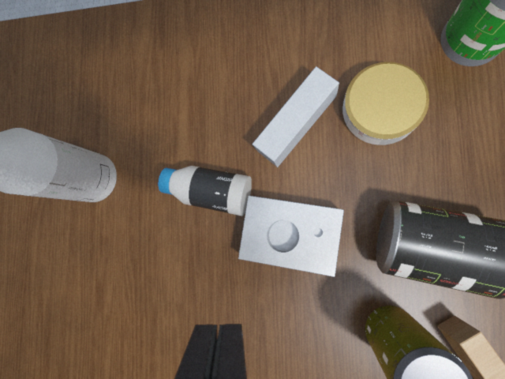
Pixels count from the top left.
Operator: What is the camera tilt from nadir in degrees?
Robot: 12
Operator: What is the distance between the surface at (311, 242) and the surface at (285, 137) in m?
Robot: 0.11
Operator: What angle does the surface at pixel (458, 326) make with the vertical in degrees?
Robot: 0
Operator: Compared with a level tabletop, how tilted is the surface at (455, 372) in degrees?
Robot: 0
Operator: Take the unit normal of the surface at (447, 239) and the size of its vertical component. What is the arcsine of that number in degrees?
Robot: 79
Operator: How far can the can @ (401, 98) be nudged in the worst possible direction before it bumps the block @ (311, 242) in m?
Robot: 0.08
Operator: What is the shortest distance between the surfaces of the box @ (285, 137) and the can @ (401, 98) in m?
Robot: 0.01
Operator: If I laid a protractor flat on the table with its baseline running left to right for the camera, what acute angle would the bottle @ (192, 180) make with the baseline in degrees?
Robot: 12
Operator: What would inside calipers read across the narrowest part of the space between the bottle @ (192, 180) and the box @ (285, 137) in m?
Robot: 0.03
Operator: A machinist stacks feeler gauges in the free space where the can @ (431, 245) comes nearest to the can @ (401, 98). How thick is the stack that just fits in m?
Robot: 0.07
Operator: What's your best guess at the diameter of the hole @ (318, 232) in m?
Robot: 0.01
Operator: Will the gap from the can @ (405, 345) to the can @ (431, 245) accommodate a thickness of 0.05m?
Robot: No
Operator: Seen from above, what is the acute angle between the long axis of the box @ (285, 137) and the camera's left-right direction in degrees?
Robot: 50
